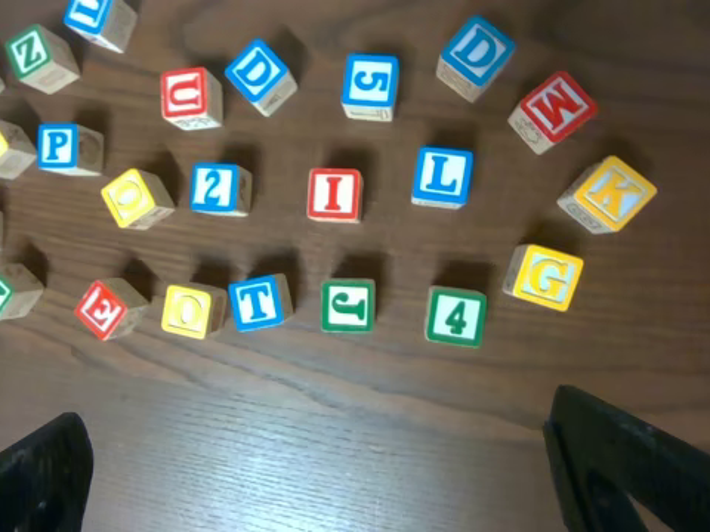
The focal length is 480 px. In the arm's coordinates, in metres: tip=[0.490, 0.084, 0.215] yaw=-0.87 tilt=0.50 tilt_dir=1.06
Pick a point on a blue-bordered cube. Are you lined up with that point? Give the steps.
Blue-bordered cube: at (372, 73)
Spot straight below the gripper: (368, 330)
Error right in the picture ≈ 0.003 m
Error up in the picture ≈ 0.153 m
Picture right, in the arm's axes = (cos(yaw), sin(yaw)) = (cos(-0.87), sin(-0.87)) = (0.645, -0.764)
Picture up, in the arm's axes = (-sin(yaw), cos(yaw)) = (0.764, 0.645)
Move = error right · picture right + error up · picture up = 0.003 · (0.645, -0.764) + 0.153 · (0.764, 0.645) = (0.119, 0.096) m
Target = tip + move = (0.490, 0.084) + (0.119, 0.096) = (0.609, 0.180) m
Length of the move = √(0.119² + 0.096²) = 0.153 m
Lined up (within 0.02 m)? 0.153 ≥ 0.02, so no
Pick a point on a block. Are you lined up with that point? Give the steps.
Block: at (555, 110)
Spot straight below the gripper: (368, 330)
Error right in the picture ≈ 0.103 m
Error up in the picture ≈ 0.125 m
Picture right, in the arm's axes = (cos(yaw), sin(yaw)) = (cos(-0.87), sin(-0.87)) = (0.645, -0.764)
Picture up, in the arm's axes = (-sin(yaw), cos(yaw)) = (0.764, 0.645)
Move = error right · picture right + error up · picture up = 0.103 · (0.645, -0.764) + 0.125 · (0.764, 0.645) = (0.162, 0.002) m
Target = tip + move = (0.490, 0.084) + (0.162, 0.002) = (0.652, 0.086) m
Length of the move = √(0.162² + 0.002²) = 0.162 m
Lined up (within 0.02 m)? 0.162 ≥ 0.02, so no
